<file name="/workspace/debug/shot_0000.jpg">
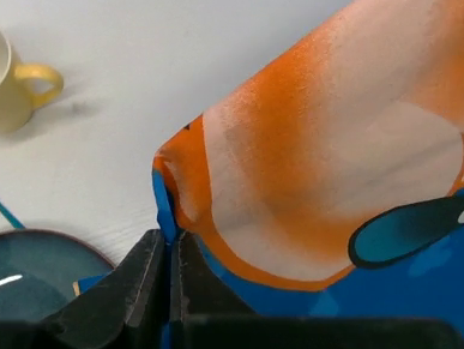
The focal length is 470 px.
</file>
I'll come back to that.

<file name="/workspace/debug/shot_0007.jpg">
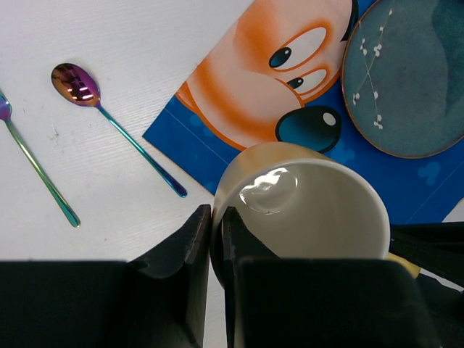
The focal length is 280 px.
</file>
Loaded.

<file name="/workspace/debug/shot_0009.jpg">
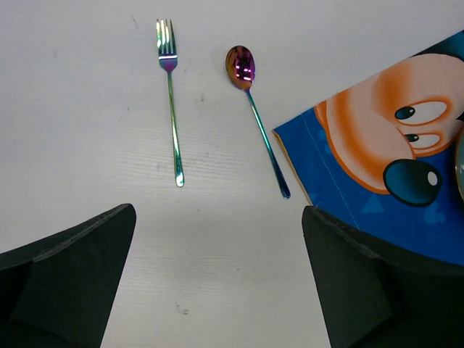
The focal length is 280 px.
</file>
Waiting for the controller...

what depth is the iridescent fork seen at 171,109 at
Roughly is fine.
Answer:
The iridescent fork seen at 171,109 sits about 36 centimeters away.
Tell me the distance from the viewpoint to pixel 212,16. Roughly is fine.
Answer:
I'd estimate 38 centimeters.
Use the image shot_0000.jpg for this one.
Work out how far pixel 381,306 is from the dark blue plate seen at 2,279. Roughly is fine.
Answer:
Approximately 33 centimeters.
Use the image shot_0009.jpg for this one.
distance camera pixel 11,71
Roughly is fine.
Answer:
35 centimeters.
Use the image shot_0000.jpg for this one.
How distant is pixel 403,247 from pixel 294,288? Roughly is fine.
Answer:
I get 5 centimeters.
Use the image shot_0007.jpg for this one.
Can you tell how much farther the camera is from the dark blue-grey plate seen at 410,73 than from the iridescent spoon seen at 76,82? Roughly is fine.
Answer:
I'd say 6 centimeters.
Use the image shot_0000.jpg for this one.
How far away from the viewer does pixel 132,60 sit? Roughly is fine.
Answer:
Roughly 49 centimeters from the viewpoint.
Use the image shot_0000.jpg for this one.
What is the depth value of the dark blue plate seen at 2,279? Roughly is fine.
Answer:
The dark blue plate seen at 2,279 sits about 41 centimeters away.
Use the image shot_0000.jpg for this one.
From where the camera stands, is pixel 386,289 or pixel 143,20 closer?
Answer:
Pixel 386,289 is closest.
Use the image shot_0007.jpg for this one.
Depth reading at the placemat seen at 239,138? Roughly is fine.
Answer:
The camera is 37 centimeters from the placemat seen at 239,138.
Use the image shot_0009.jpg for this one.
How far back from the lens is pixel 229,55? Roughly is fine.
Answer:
I'd estimate 36 centimeters.
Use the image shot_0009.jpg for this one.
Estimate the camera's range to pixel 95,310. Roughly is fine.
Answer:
11 centimeters, roughly.
